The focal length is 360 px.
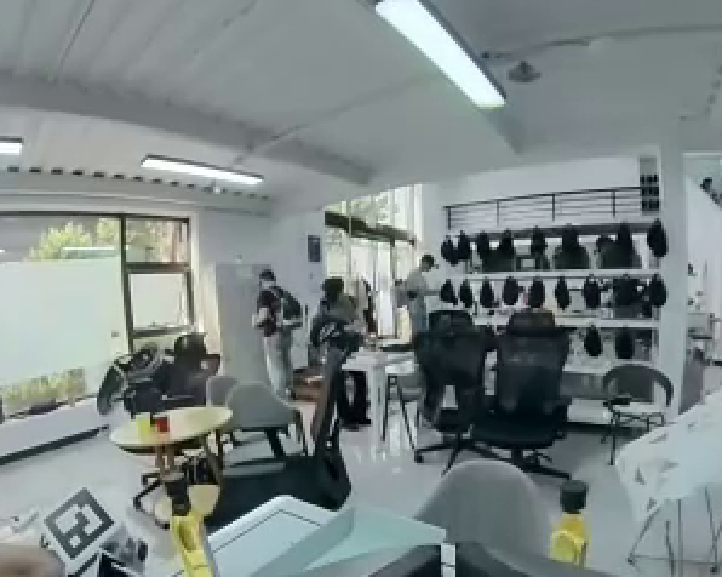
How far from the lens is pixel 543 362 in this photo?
83.65 inches

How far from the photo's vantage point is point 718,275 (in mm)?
3454

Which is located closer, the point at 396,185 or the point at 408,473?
the point at 408,473

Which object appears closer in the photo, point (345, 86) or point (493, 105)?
point (493, 105)

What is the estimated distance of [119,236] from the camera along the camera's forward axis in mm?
4485

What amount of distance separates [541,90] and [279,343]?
3.802 m

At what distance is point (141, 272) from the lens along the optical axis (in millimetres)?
4673

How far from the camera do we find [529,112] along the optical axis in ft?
9.743

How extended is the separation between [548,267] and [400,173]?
221.7 cm

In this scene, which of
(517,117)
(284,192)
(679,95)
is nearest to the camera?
(679,95)

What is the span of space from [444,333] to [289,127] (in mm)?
2474

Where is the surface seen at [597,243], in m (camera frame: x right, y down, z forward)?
(1.905, -0.448, 2.657)

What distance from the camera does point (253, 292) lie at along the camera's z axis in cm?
496.7

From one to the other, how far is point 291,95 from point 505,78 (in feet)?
5.328

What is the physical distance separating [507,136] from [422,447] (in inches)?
113.67

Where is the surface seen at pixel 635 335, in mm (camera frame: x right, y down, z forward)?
(2296, 313, 2526)

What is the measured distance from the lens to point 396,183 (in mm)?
4485

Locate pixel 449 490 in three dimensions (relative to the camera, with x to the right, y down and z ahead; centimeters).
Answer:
(21.9, 53.1, 84.7)

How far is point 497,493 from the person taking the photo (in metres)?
0.779

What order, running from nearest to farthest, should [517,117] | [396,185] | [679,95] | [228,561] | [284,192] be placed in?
1. [228,561]
2. [679,95]
3. [517,117]
4. [396,185]
5. [284,192]

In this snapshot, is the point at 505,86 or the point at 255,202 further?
the point at 255,202

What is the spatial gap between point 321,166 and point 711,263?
5149mm

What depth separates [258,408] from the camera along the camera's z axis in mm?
2112
